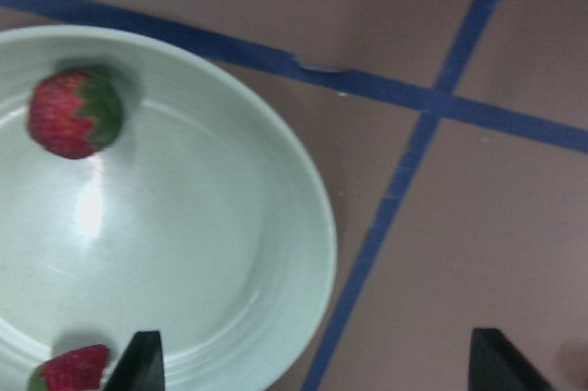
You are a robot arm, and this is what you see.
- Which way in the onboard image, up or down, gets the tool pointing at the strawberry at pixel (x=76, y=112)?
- up
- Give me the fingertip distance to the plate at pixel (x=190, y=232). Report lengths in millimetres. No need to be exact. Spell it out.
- eighty-three millimetres
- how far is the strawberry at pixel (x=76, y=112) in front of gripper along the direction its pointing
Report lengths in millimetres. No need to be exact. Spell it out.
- thirty millimetres
